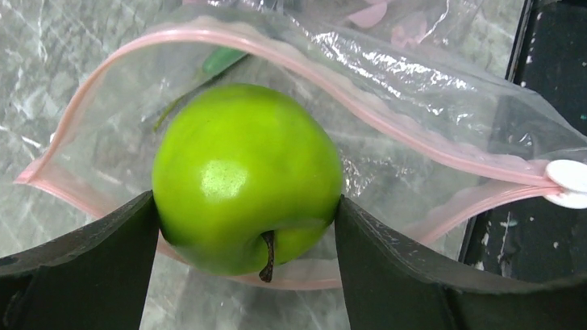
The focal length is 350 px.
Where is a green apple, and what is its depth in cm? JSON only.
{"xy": [247, 173], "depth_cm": 11.4}
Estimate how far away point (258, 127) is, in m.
0.120
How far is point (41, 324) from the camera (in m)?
0.067
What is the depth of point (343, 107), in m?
0.222
